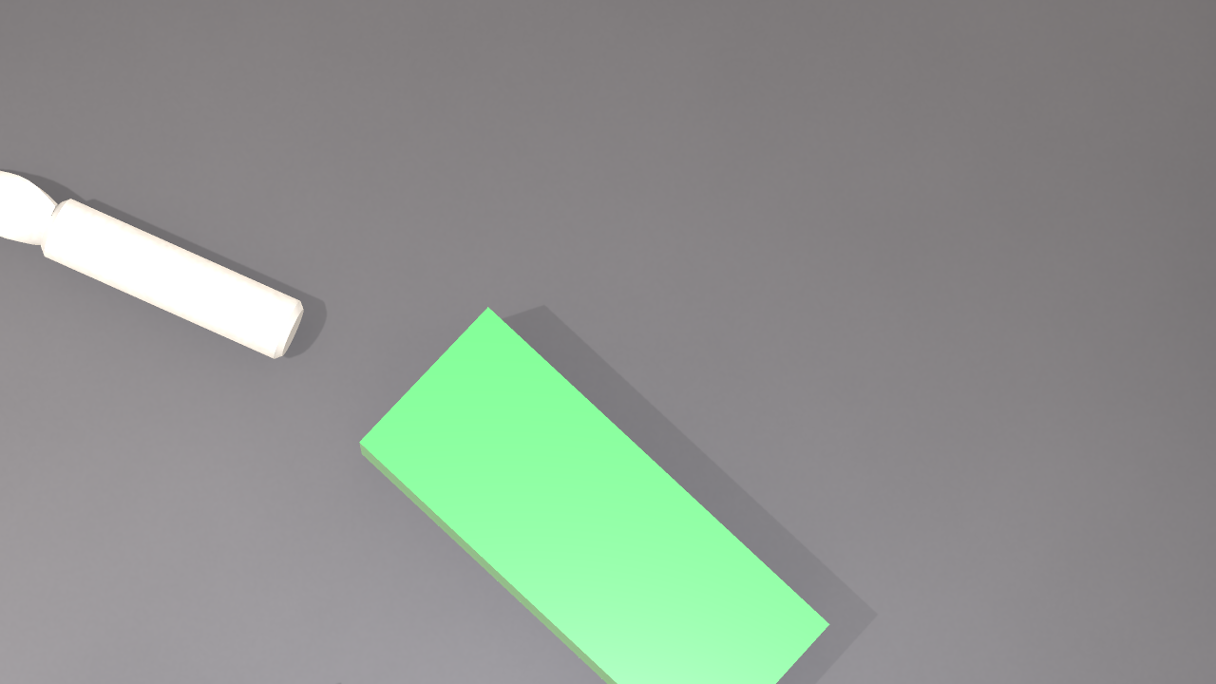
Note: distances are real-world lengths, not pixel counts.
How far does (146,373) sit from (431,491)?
48mm

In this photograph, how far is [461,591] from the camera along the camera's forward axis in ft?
1.328

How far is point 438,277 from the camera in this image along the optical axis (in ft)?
1.348

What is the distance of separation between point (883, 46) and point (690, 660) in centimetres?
9.8

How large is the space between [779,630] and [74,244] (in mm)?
113

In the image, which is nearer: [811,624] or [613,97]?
[811,624]

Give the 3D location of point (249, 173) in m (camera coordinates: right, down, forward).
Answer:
(-0.052, -0.024, 0.411)

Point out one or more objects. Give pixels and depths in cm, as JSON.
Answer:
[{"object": "block", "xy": [584, 522], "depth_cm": 39.1}]

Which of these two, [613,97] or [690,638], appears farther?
[613,97]

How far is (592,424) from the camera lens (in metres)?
0.393

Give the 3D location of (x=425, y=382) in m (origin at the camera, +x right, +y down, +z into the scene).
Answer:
(-0.025, 0.006, 0.393)

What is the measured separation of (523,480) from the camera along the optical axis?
0.392 metres

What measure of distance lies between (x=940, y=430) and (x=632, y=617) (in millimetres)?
56

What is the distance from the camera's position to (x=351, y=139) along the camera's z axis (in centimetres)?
41.3

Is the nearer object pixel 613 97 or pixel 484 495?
pixel 484 495

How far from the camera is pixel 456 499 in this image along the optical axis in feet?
1.281

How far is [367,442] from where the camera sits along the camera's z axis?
0.391 meters

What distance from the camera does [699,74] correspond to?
1.370 ft
